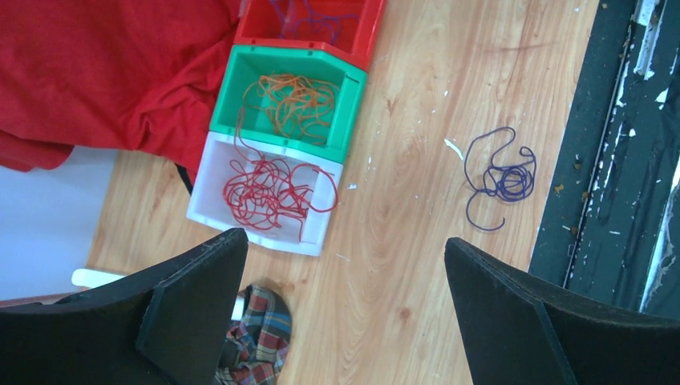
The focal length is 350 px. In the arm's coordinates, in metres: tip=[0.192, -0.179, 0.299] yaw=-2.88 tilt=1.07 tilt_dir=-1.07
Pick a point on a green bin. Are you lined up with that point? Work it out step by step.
Green bin: at (353, 80)
Going straight down, the gripper lands at: (441, 245)
Error right in the image ~ -0.097 m
Error up in the image ~ 0.201 m
Image right, in the arm's axes = (cos(yaw), sin(yaw)) = (cos(-2.88), sin(-2.88)) = (-0.966, -0.259)
Image up, in the arm's axes = (-sin(yaw), cos(yaw)) = (0.259, -0.966)
Move = error right * image right + error up * image up = -0.097 * (-0.966, -0.259) + 0.201 * (0.259, -0.966) = (0.146, -0.169) m
New position = tip + move = (0.192, -0.179) + (0.146, -0.169) = (0.338, -0.348) m
Distance to move = sqrt(0.146**2 + (-0.169)**2) = 0.223 m
Lined up (within 0.02 m)? 0.223 >= 0.02, so no
